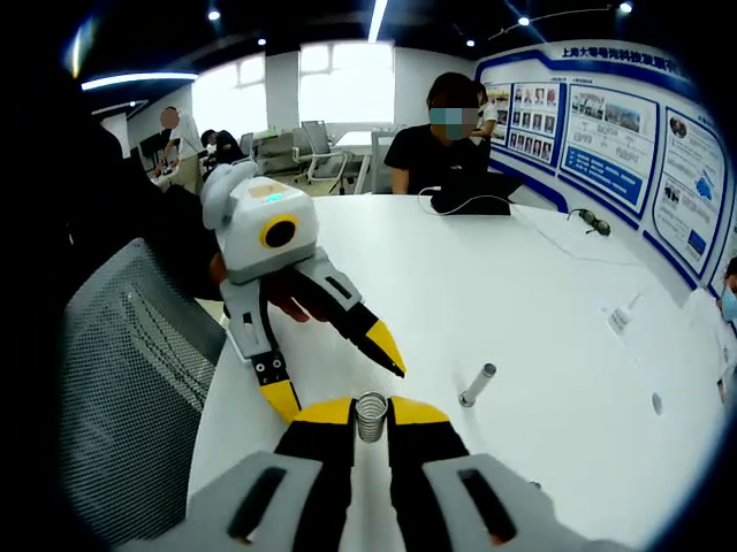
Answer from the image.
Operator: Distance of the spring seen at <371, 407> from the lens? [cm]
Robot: 11.4 centimeters
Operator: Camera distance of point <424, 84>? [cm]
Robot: 319.0 centimeters
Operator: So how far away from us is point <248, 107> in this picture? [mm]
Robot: 3110 millimeters
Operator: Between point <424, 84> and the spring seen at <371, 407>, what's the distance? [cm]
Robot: 488.1 centimeters
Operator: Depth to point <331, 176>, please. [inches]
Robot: 76.0 inches
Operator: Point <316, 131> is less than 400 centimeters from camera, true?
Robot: yes
